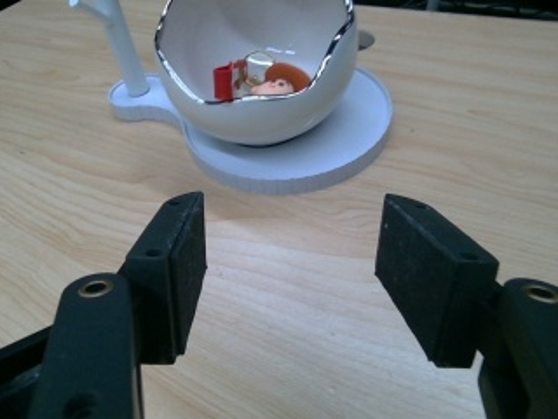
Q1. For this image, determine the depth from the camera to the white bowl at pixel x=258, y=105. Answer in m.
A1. 0.224

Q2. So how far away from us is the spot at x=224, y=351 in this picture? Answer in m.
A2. 0.198

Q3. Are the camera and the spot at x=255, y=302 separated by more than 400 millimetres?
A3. No.

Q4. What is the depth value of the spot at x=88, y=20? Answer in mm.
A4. 510

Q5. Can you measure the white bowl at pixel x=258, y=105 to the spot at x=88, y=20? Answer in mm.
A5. 432

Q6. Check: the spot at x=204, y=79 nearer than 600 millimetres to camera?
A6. Yes.

